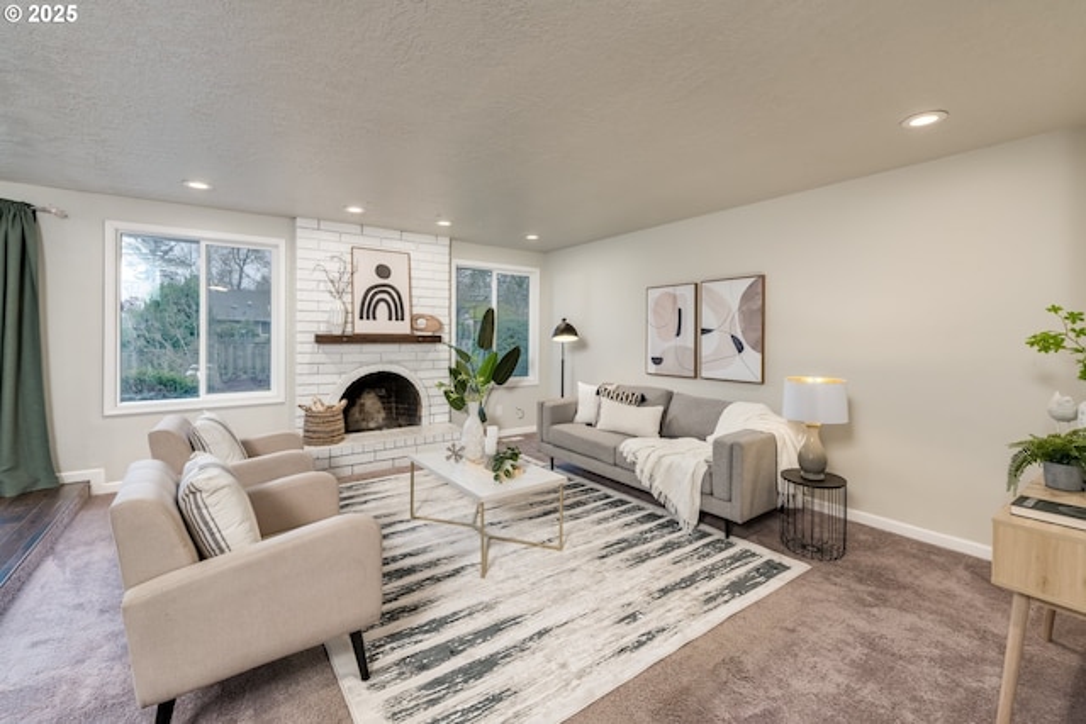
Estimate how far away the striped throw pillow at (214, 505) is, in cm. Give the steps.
Endpoints: (192, 453), (232, 551)
Real size ~ 37.6 cm
Size in pixels = sqrt((232 - 192)**2 + (551 - 453)**2) = 106 px
Focal length ~ 450 px
Distance = focal length * real size / size in pixels = 450 * 37.6 / 106 = 159.6 cm
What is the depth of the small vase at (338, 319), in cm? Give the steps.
Endpoints: (338, 299), (338, 334)
Real size ~ 35.6 cm
Size in pixels = 334 - 299 = 35 px
Distance = focal length * real size / size in pixels = 450 * 35.6 / 35 = 457.7 cm
